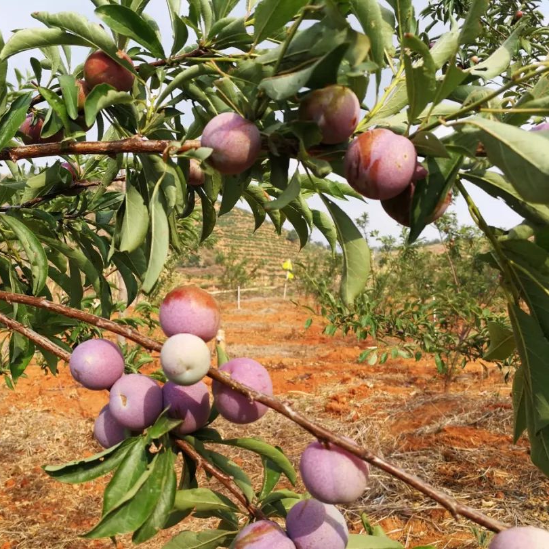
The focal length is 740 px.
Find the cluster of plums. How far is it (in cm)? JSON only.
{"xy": [369, 153], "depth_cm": 45.0}
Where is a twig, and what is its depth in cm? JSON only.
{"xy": [219, 478], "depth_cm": 53.2}
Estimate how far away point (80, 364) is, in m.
0.527
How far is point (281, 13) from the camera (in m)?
0.505
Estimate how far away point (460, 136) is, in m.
0.458
